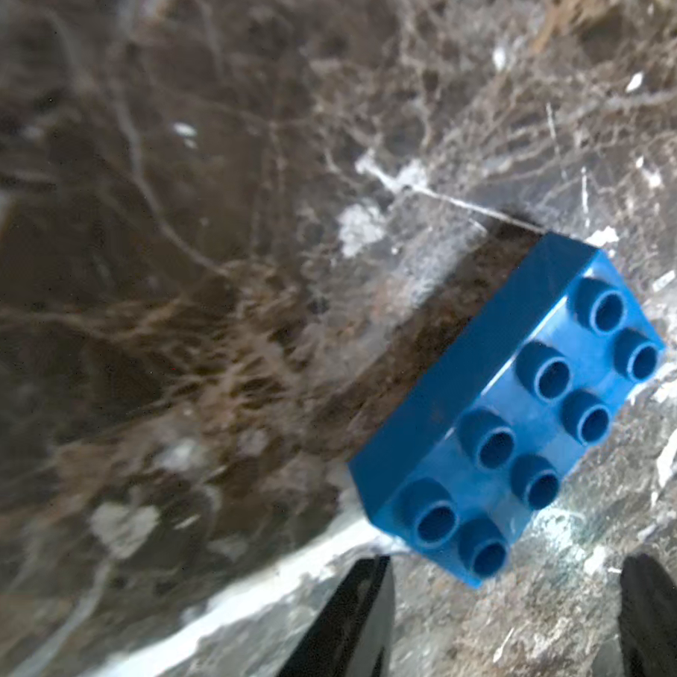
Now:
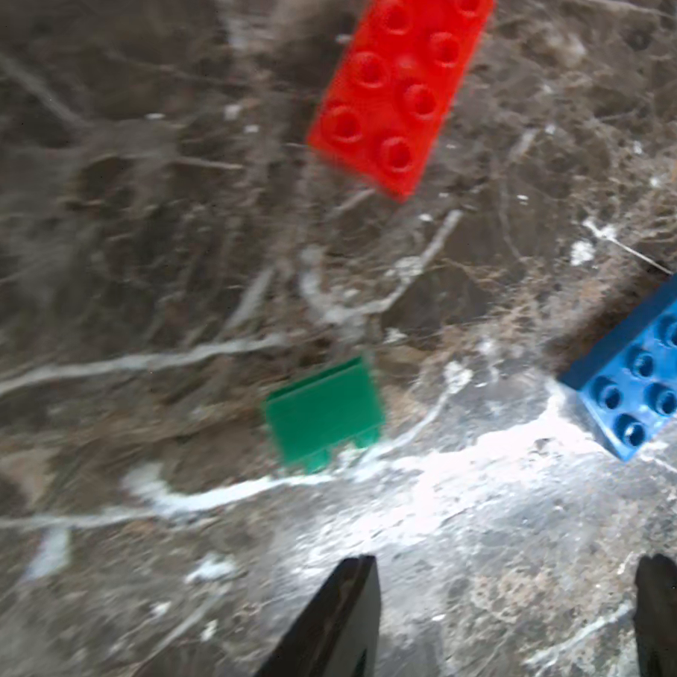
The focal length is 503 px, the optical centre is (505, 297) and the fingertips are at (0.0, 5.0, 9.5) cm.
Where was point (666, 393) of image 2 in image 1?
[538, 474]
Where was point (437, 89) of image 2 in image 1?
out of view
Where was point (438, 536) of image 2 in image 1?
out of view
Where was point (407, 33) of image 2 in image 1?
out of view
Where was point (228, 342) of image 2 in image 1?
out of view
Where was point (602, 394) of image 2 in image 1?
[417, 522]
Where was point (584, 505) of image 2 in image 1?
[431, 610]
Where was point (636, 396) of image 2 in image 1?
[487, 491]
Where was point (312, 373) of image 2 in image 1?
out of view
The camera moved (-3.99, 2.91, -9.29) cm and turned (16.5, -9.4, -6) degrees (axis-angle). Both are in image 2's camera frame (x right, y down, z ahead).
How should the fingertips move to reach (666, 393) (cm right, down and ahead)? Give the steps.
Match in image 1: (538, 474)
Lens distortion: small
Corrected for the turn = (538, 474) rotated by (-16.5, 9.4, 6) degrees = (605, 676)
Shift in y = 676 - 393 = 283 px
Pixels from centre = 676 - 297 = 379 px
Depth = (focal length * move down - pixels from centre * move ahead) / shift = (503 * 2.91 - 379 * (-9.29)) / 283 = (1463.73 - (-3520.91)) / 283 = 4984.64 / 283 = 17.6 cm
Right of the camera: about 5.7 cm
Down from the camera: about 3.1 cm
From the fingertips = (right, down, depth) - fingertips = (5.7, 3.1, 17.6) - (0.0, 5.0, 9.5) = (5.7, -1.9, 8.1) cm
Between the fingers? no
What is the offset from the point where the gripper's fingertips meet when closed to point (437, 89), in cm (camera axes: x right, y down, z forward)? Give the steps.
Match in image 1: out of view, so can't triangulate
Depth by eye: about 14.9 cm
Right of the camera: about -2.0 cm
Down from the camera: about -5.8 cm
From the fingertips = (right, down, depth) - fingertips = (-2.0, -5.8, 14.9) - (0.0, 5.0, 9.5) = (-2.0, -10.8, 5.4) cm
Between the fingers? no
